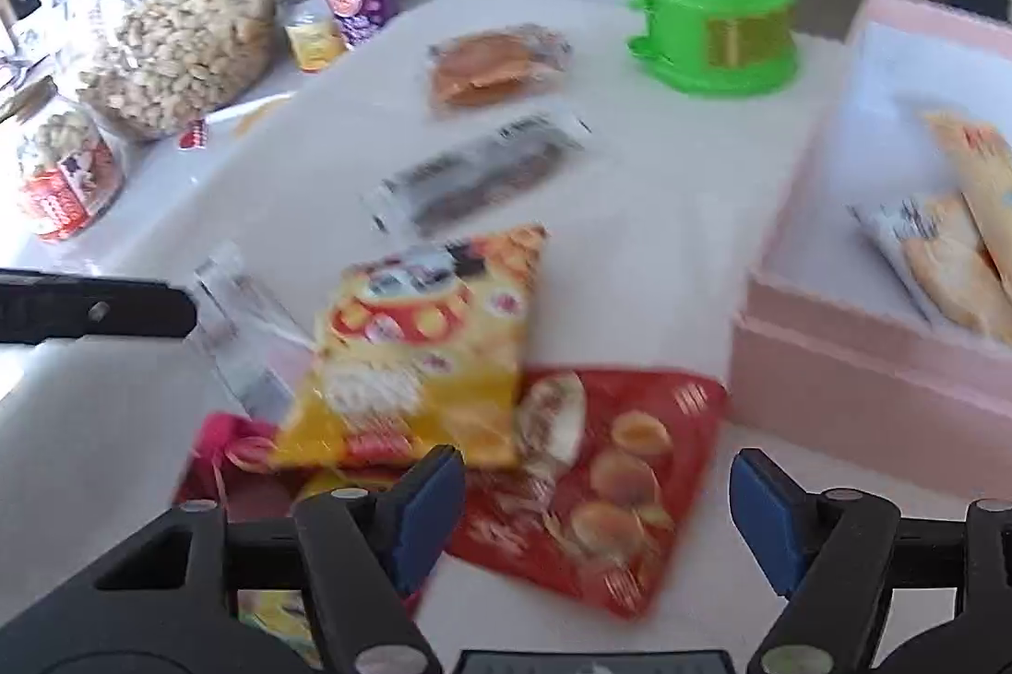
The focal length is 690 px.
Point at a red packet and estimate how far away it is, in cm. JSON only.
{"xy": [618, 448], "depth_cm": 19.5}
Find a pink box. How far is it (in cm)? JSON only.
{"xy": [839, 365], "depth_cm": 17.3}
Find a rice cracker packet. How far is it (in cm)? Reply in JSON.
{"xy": [418, 352], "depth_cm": 21.3}
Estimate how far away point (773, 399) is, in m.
0.20
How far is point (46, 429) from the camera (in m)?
0.23
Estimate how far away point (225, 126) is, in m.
0.62
